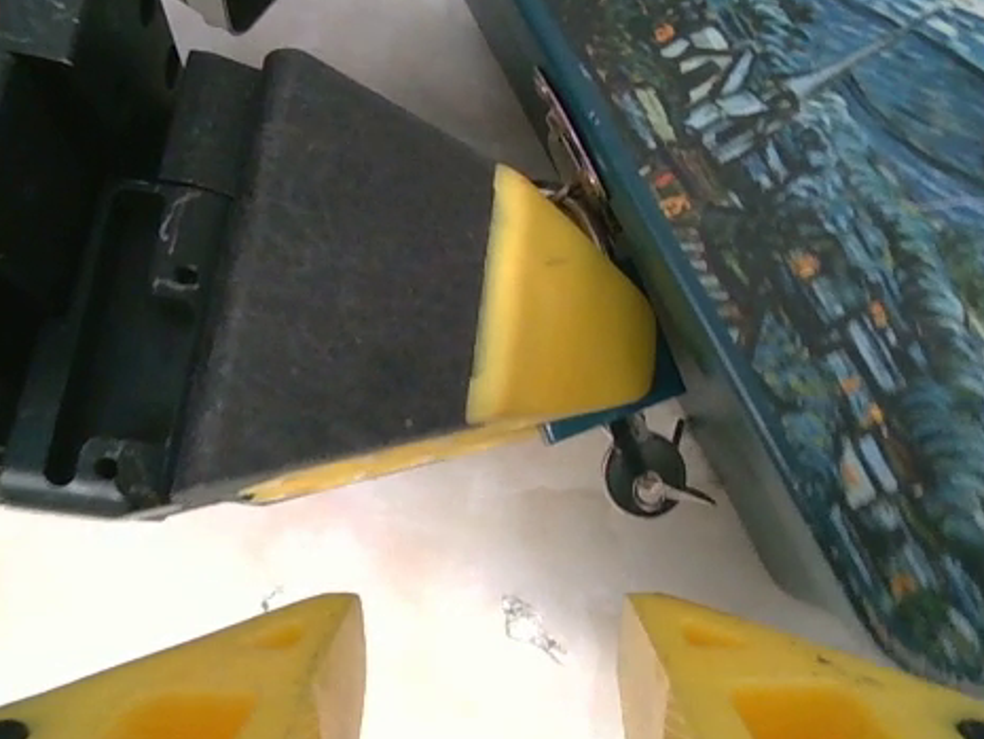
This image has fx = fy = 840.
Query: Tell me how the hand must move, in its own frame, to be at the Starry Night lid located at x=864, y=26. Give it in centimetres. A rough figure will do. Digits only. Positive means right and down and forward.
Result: +5, -6, +4
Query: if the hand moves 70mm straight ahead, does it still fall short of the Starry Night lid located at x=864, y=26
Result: nope
